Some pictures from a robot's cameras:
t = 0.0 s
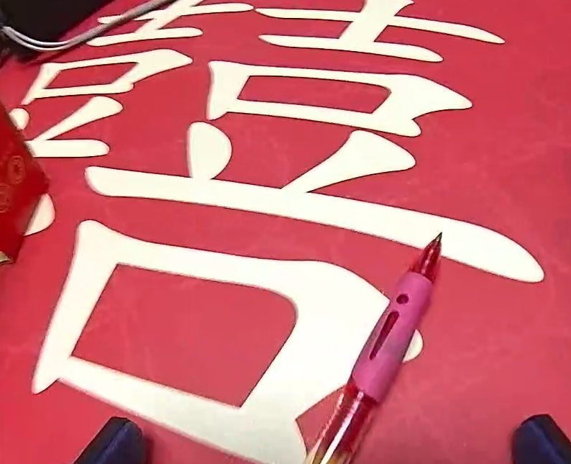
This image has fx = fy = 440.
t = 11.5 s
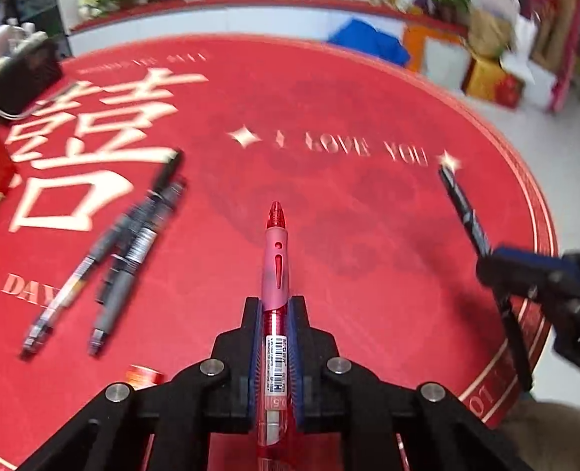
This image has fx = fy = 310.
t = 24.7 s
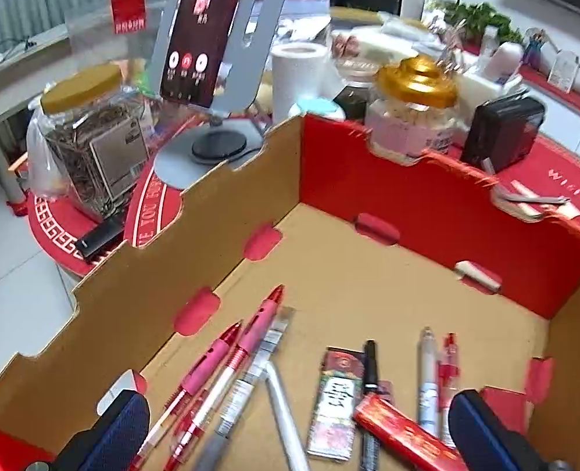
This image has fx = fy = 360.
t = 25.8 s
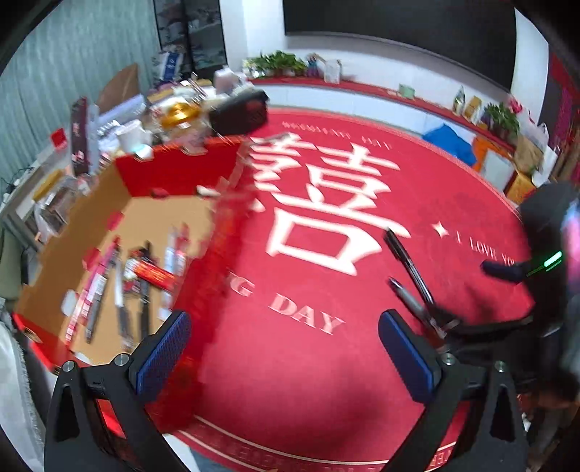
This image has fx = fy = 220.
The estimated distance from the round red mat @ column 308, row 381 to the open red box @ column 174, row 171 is 30.5 cm.
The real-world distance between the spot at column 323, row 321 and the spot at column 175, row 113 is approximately 43.3 cm.
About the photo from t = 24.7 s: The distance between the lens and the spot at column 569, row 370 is 15.5 cm.
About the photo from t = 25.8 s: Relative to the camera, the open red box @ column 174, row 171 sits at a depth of 27.7 cm.
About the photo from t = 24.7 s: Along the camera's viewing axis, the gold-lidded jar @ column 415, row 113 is 33.1 cm out.
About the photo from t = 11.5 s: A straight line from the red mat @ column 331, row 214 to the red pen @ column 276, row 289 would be 10.4 cm long.
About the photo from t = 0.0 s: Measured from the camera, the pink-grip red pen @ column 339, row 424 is 10.6 cm away.
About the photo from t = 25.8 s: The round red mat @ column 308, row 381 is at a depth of 16.0 cm.
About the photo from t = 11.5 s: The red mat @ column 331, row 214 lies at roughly 21.5 cm from the camera.
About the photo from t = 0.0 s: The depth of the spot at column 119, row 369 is 12.7 cm.
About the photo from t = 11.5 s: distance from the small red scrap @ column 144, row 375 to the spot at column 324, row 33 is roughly 173.0 cm
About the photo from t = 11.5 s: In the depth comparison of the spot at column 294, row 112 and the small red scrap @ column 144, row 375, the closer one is the small red scrap @ column 144, row 375.
